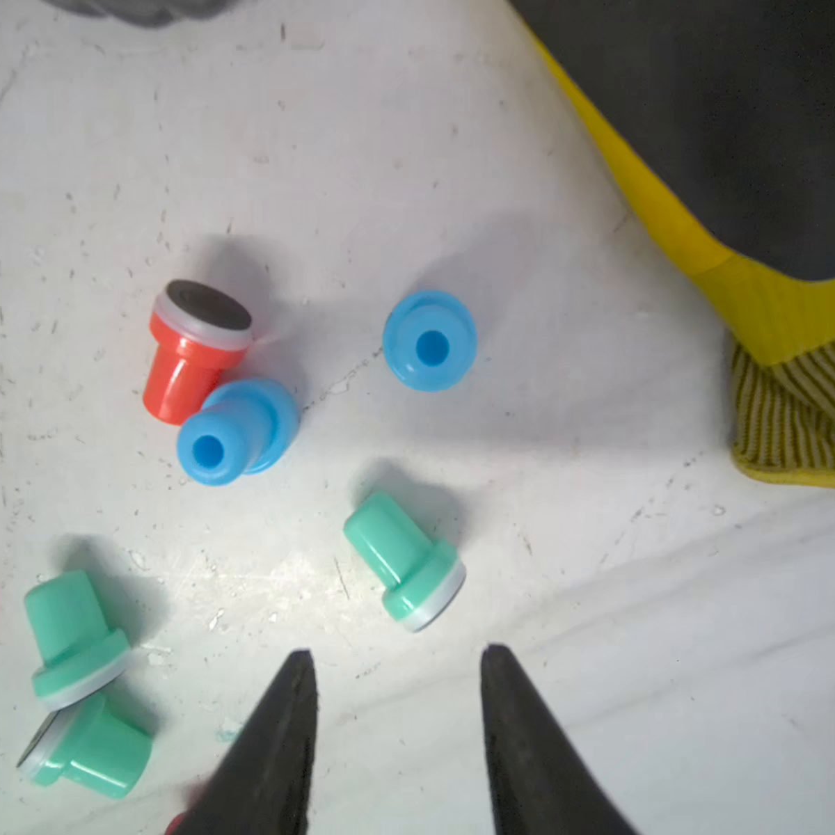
[request] tcp to the tipped mint-green stamp near [403, 561] along the approach axis, how far
Measure in centimeters.
[reply] 4.1
